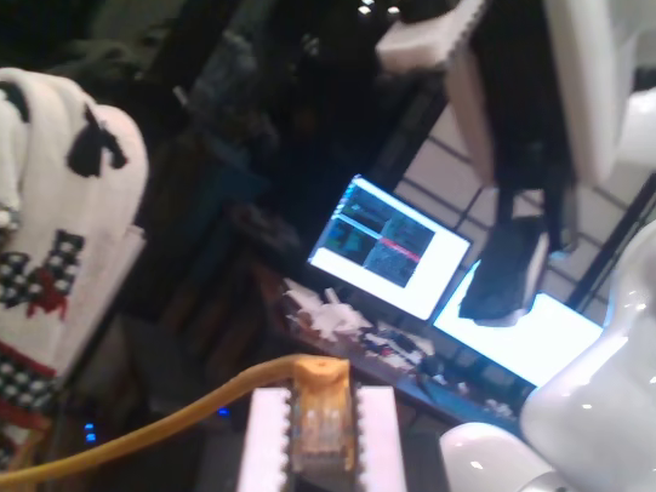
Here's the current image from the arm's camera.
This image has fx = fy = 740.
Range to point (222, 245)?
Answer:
Around 285.7cm
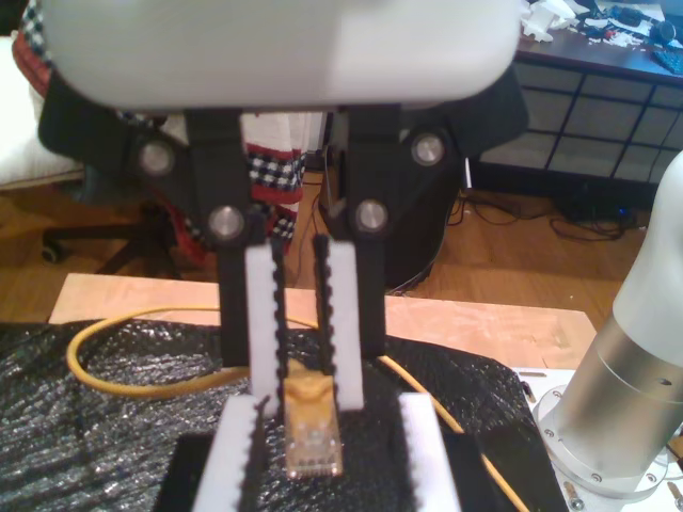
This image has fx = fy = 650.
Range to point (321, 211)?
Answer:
Around 228.3cm
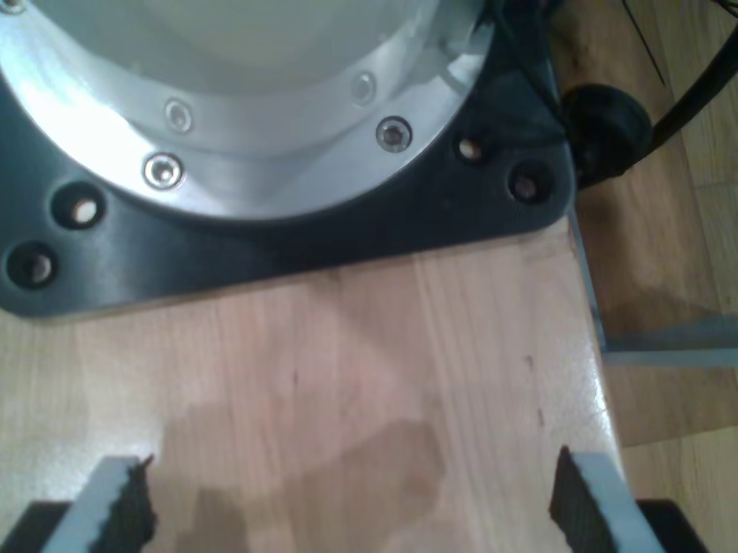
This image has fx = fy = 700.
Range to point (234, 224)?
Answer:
Around 15.8cm
